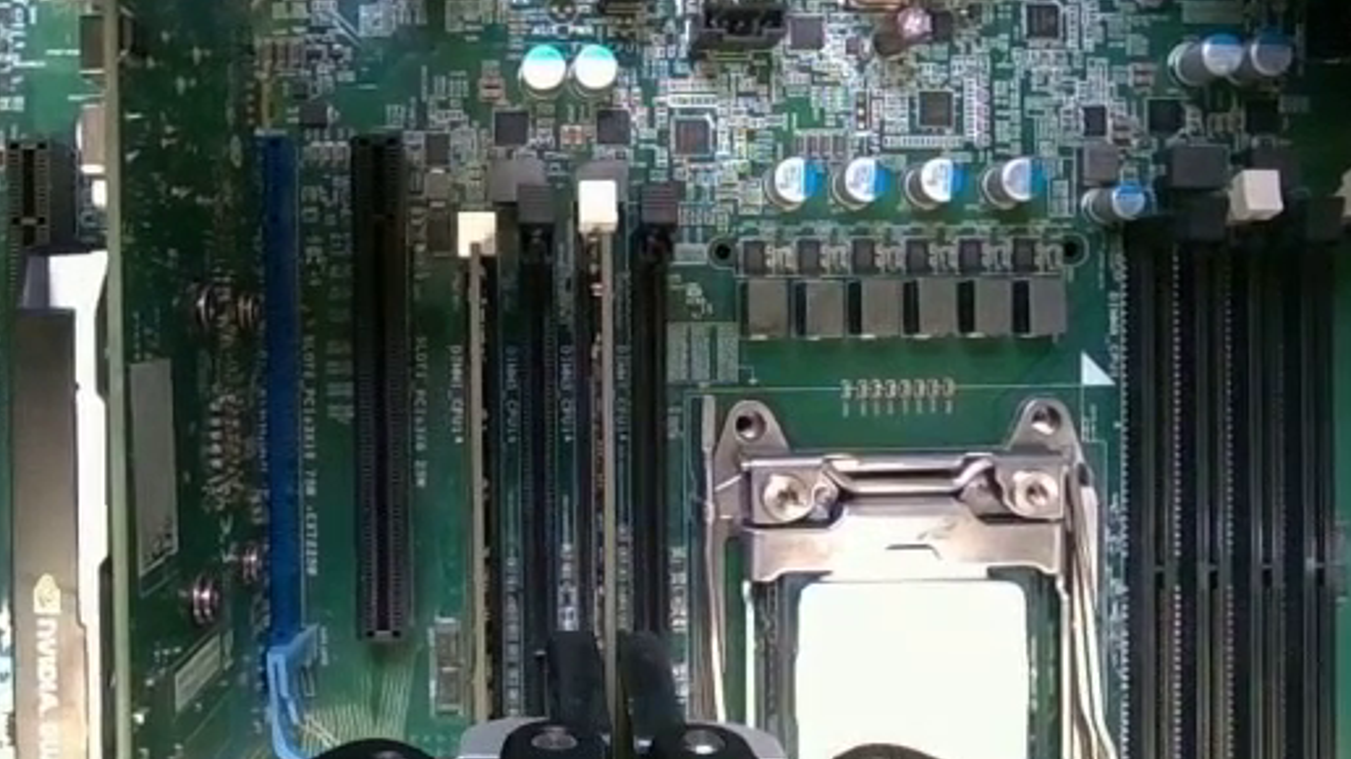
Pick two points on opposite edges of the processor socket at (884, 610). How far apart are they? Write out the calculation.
Real size ≈ 6.6 cm
Opposite edges: (747, 612), (1098, 609)
Size in pixels = sqrt((1098 - 747)^2 + (612 - 609)^2) = 351 px
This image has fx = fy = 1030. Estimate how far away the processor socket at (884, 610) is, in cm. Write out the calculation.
Depth = focal length * real size / size in pixels = 1030 * 6.6 / 351 = 19.4 cm
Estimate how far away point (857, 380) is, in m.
0.192
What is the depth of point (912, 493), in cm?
18.9
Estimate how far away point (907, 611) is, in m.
0.187
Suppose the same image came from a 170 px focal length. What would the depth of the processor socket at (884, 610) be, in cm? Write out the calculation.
Depth = focal length * real size / size in pixels = 170 * 6.6 / 351 = 3.2 cm
